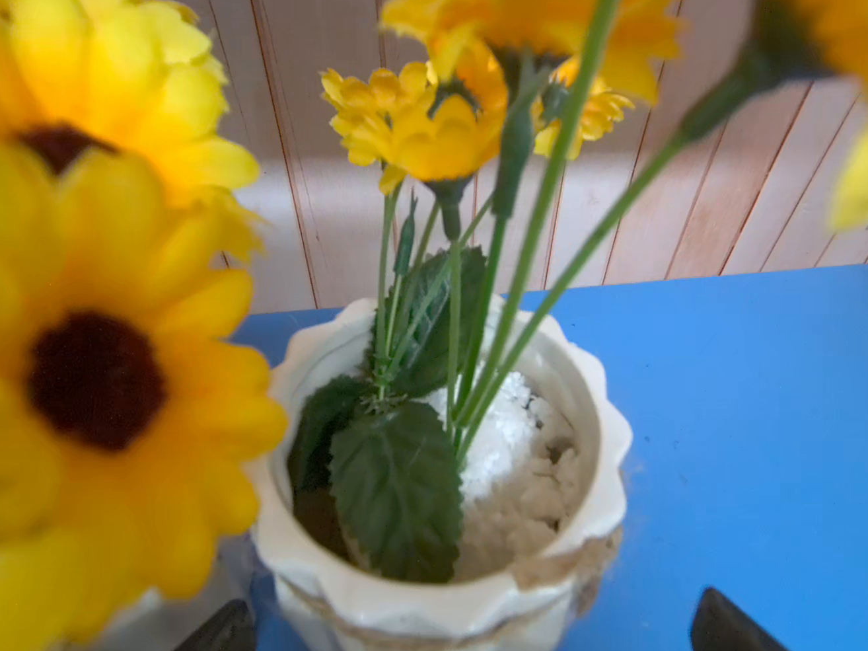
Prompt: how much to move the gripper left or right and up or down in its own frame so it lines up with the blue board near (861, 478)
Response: 16 centimeters right / 3 centimeters down

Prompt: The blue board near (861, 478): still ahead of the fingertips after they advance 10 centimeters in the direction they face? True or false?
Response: false

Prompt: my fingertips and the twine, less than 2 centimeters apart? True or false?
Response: false

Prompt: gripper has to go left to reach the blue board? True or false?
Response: false

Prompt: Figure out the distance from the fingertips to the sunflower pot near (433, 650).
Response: 2 centimeters

